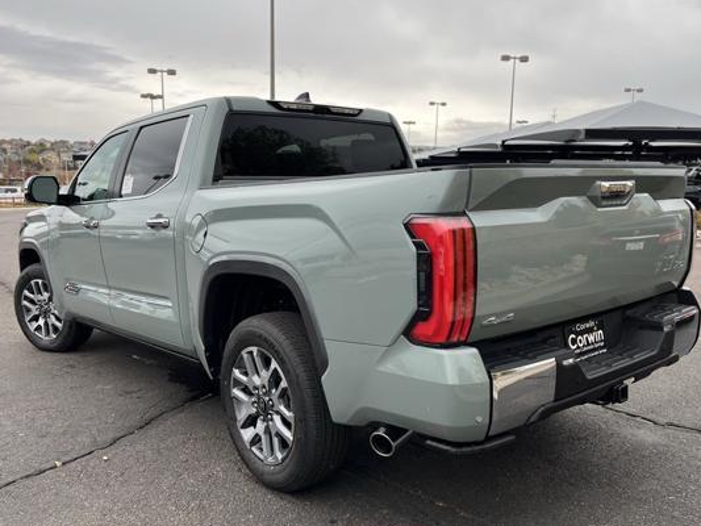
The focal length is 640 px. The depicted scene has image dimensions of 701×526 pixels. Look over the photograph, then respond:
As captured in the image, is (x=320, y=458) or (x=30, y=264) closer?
(x=320, y=458)

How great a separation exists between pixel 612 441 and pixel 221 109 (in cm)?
294

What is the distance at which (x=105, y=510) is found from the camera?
297 centimetres

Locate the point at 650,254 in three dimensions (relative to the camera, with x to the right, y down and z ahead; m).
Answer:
(1.43, -0.04, 3.01)

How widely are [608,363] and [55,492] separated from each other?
8.83 ft

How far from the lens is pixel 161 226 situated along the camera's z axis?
12.1 feet

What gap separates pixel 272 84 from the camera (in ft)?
69.9

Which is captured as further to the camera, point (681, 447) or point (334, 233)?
point (681, 447)

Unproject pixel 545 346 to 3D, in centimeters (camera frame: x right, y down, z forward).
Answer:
(80, 34, 262)

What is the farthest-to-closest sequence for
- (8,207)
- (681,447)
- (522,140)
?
(8,207)
(522,140)
(681,447)

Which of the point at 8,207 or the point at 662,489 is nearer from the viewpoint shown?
the point at 662,489

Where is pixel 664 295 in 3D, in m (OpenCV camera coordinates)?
(1.69, 0.17, 3.38)

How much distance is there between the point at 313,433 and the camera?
2772 millimetres

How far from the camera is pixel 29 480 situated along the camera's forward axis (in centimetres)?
326

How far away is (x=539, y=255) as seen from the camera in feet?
8.10

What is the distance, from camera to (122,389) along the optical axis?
4.61 metres

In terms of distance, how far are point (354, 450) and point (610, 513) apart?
4.53 feet

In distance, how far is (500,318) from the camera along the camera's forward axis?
2.40 meters

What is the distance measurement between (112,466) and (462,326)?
2.18 metres

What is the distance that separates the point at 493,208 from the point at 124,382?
136 inches

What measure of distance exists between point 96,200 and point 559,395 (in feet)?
11.4

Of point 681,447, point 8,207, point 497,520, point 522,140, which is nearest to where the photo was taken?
point 497,520

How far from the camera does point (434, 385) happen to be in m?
2.25
